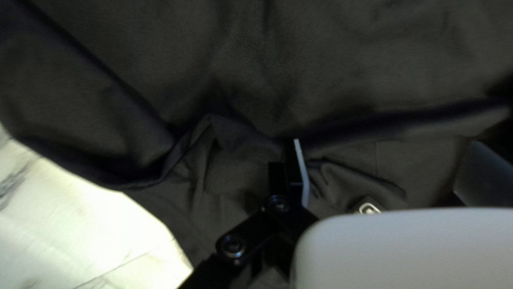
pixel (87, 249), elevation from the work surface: 0.0 cm
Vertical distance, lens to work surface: 16.4 cm
